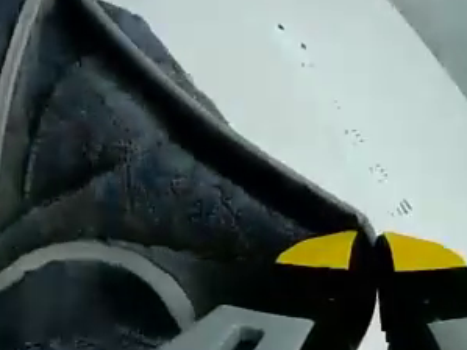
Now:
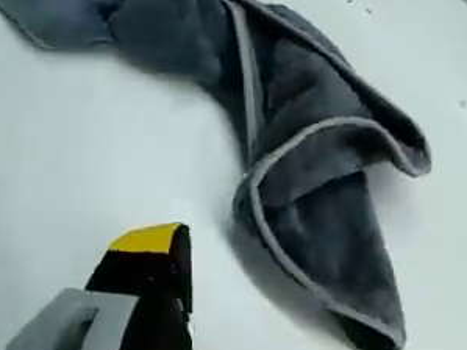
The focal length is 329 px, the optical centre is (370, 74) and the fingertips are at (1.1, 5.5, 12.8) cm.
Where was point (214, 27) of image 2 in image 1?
[3, 8]
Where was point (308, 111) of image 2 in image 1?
[77, 205]
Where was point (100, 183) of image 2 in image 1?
out of view
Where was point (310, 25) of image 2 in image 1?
[152, 42]
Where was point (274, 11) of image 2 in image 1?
[104, 10]
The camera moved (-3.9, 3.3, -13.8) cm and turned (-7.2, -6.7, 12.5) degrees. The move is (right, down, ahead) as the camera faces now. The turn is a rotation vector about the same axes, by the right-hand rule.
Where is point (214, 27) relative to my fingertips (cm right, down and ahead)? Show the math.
In image 1: (3, 8)
Lens distortion: too large to triangulate
Estimated depth ≈ 22.6 cm
Right of the camera ≈ -11.7 cm
Down from the camera ≈ -3.5 cm
Offset = (right, down, depth) − fingertips = (-11.7, -3.5, 22.6) − (1.1, 5.5, 12.8) = (-12.8, -9.0, 9.8) cm
Would the fingertips close on that exact spot? no
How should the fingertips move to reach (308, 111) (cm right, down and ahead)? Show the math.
In image 1: (77, 205)
Lens distortion: too large to triangulate
Estimated depth ≈ 21.8 cm
Right of the camera = (x − centre x) × depth ÷ focal length = (308 − 370) × 21.8 ÷ 329 = -4.1 cm
Down from the camera = (y − centre y) × depth ÷ focal length = (111 − 74) × 21.8 ÷ 329 = 2.5 cm
Offset = (right, down, depth) − fingertips = (-4.1, 2.5, 21.8) − (1.1, 5.5, 12.8) = (-5.2, -3.0, 9.0) cm
Would the fingertips close on that exact spot? no
